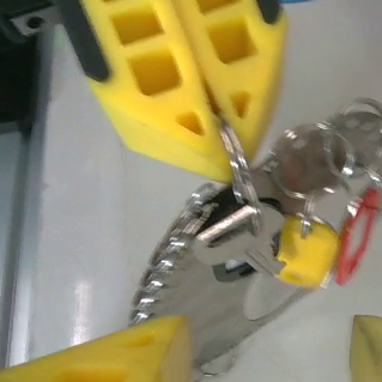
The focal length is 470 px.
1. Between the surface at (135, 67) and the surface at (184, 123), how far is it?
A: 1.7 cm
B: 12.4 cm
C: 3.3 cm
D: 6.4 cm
A
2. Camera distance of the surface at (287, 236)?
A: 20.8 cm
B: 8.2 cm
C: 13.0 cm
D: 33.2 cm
C
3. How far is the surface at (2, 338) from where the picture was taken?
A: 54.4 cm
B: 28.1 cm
B
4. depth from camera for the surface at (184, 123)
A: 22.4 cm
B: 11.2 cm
B
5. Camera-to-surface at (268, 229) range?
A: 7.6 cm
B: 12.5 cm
B
